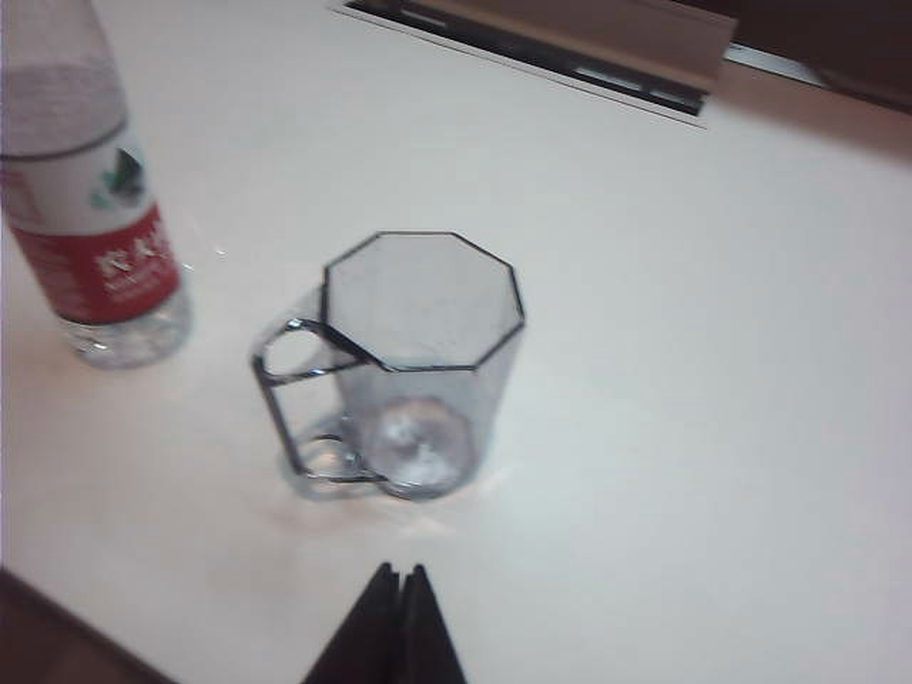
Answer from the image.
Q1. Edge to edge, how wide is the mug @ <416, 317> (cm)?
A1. 9.2

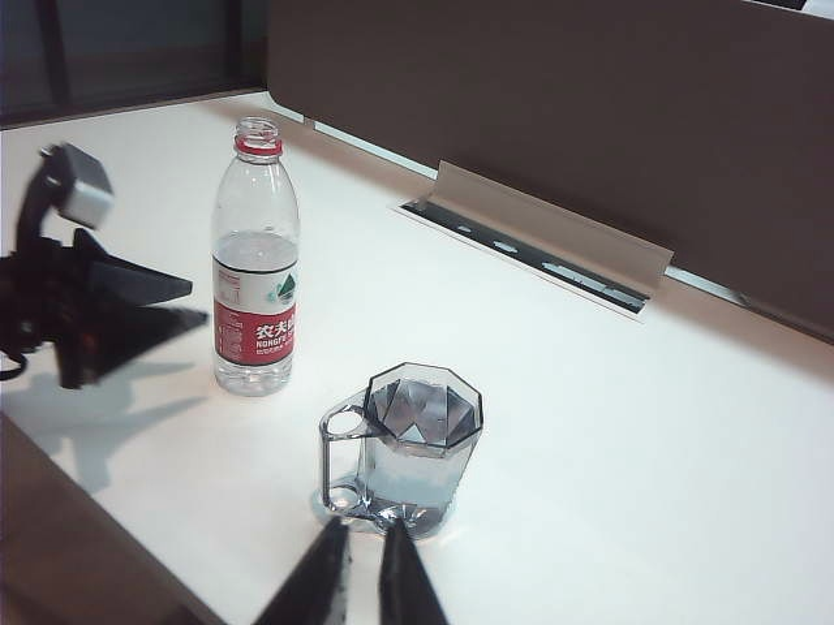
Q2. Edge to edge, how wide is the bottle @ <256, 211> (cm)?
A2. 6.0

